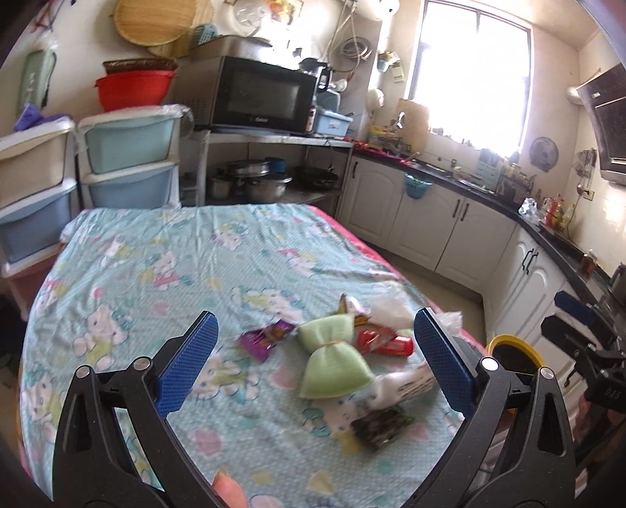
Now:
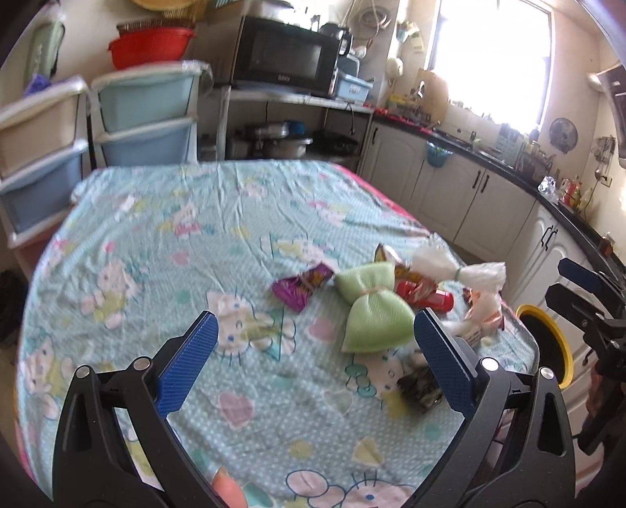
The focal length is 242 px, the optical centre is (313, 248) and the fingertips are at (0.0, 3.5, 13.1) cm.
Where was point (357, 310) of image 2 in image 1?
[314, 361]
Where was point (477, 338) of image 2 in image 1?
[429, 384]
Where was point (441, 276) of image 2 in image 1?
[398, 325]
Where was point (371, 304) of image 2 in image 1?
[327, 356]
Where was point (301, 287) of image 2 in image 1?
[265, 339]
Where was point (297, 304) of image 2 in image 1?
[262, 355]
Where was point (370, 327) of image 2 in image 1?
[325, 377]
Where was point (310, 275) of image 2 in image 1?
[272, 329]
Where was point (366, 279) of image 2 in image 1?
[324, 332]
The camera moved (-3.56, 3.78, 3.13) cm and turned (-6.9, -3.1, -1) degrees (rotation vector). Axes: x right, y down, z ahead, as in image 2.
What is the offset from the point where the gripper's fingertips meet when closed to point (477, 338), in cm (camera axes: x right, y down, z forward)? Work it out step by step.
Match in image 1: (429, 384)
Lens distortion: too large to triangulate
Depth ~ 22.4 cm
Right of the camera ~ 19.6 cm
Down from the camera ~ 10.7 cm
Offset = (right, down, depth) - fingertips = (19.6, 10.7, 22.4) - (0.0, 3.5, 13.1) = (19.6, 7.2, 9.3) cm
Would closing now pinch that exact spot? no
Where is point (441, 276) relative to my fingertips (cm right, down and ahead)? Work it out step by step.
Match in image 1: (398, 325)
Lens distortion: too large to triangulate
Depth ~ 29.8 cm
Right of the camera ~ 17.6 cm
Down from the camera ~ 3.8 cm
Offset = (right, down, depth) - fingertips = (17.6, 3.8, 29.8) - (0.0, 3.5, 13.1) = (17.6, 0.3, 16.7) cm
Would closing now pinch that exact spot? no
